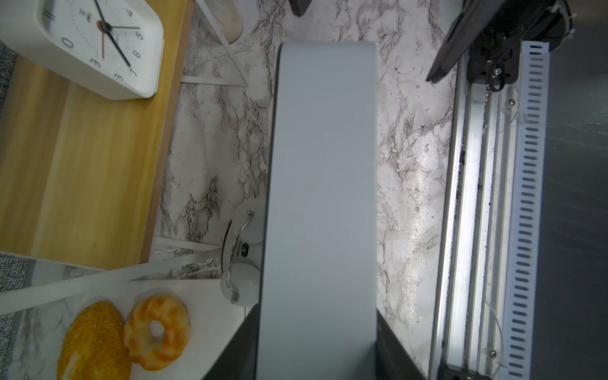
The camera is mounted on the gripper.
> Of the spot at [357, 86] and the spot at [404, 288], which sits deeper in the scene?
spot at [404, 288]
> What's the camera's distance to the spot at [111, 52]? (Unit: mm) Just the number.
175
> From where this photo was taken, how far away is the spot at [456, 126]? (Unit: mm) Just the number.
340
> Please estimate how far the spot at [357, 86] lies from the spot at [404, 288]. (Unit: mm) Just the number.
328
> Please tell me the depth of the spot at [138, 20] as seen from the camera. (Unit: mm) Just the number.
194
